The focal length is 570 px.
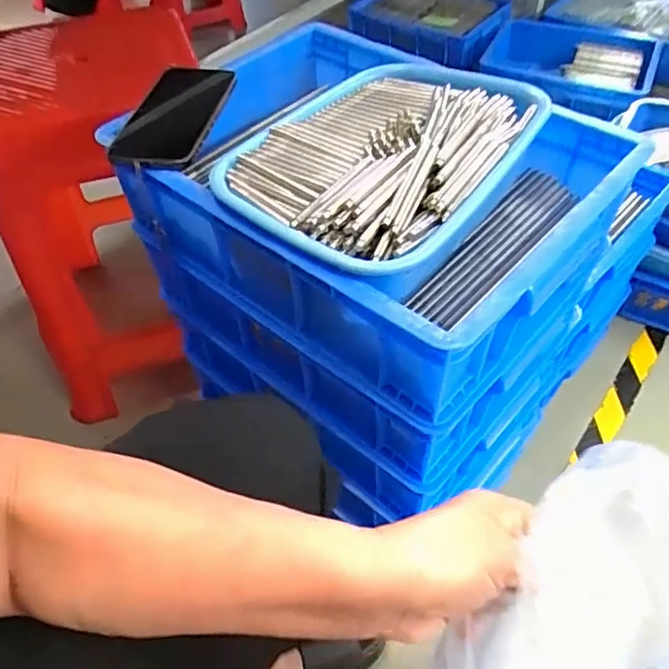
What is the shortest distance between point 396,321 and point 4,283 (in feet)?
3.333

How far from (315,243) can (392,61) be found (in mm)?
303

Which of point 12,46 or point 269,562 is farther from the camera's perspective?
point 12,46

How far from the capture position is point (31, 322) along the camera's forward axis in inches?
44.96

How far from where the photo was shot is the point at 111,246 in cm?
123.0

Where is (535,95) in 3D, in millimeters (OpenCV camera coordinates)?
(173, -206, 504)

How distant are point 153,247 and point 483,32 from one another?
4.556ft

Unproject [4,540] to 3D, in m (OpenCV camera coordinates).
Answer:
(-0.160, 0.100, 0.272)

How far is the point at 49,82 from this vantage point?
2.285 feet

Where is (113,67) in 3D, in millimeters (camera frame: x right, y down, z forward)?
(-334, -403, 884)

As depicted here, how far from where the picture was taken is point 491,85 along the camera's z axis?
54.6cm

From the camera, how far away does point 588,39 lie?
5.288 ft

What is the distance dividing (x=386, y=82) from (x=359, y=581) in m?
0.489

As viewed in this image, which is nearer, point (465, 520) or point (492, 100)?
point (465, 520)

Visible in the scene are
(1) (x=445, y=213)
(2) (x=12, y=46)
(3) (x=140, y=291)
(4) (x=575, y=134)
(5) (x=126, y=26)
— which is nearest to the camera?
(1) (x=445, y=213)

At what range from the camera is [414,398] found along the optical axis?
439mm

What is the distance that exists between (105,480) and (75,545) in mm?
34

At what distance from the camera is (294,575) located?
0.267 meters

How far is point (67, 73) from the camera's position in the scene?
70.6 cm

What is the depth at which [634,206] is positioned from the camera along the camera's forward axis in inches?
31.02

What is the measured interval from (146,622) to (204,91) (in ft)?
2.313

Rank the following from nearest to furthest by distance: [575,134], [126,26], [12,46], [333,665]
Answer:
[575,134] < [333,665] < [12,46] < [126,26]
